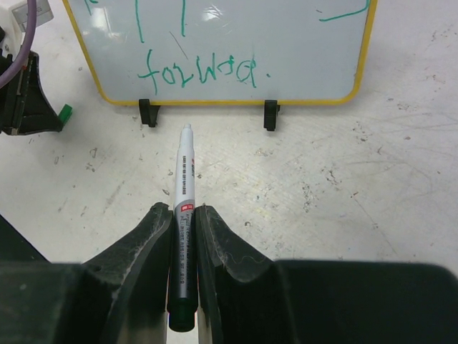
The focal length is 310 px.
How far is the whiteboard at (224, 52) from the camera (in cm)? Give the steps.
Actual size ≈ 29.8 cm
Edge pixels: (84, 52), (366, 52)
Size in the image = 366 − 84 = 282 px
Depth = focal length × actual size ÷ size in the image = 310 × 29.8 ÷ 282 = 32.8 cm
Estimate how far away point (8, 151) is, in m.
0.468
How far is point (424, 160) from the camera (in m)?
0.304
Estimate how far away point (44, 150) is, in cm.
44.7
